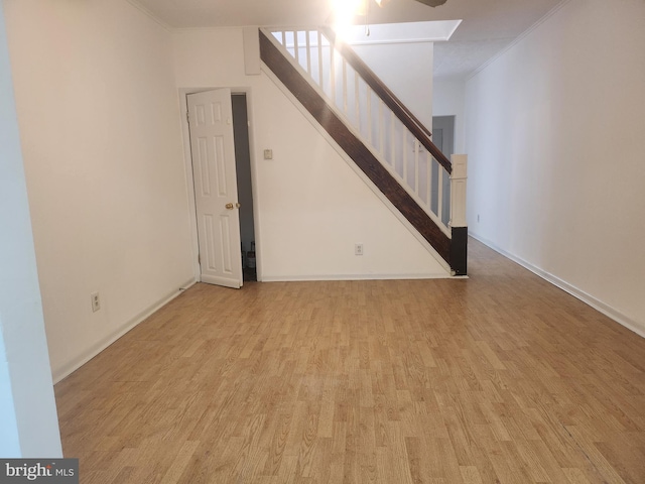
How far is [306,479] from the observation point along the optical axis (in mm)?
1658

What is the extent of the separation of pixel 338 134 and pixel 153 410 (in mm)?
3151

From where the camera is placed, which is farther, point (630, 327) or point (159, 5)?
point (159, 5)

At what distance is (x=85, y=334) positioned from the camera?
9.14 feet

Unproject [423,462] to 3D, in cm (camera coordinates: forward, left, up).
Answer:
(173, -41, -90)

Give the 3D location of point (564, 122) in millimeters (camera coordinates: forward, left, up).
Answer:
(3932, -2242, 1105)

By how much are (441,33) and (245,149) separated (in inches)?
108

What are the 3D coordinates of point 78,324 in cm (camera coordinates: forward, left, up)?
(272, 156, -53)

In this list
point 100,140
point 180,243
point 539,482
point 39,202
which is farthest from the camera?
point 180,243

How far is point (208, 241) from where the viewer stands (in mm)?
4586

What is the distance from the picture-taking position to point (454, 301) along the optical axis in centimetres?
376

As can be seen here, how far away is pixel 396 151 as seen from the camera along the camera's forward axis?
5.16m

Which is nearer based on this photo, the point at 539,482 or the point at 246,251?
the point at 539,482

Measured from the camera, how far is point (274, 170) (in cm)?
452

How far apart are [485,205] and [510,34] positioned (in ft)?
8.11

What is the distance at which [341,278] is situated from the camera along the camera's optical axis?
4664mm

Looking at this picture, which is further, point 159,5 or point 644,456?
point 159,5

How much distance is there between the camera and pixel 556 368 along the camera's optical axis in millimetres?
2482

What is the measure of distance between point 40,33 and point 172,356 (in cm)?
208

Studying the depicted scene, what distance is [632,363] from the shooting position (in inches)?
98.7

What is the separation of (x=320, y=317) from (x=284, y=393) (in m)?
1.23

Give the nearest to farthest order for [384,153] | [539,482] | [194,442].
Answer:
[539,482] → [194,442] → [384,153]

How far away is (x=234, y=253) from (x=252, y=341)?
5.16 ft
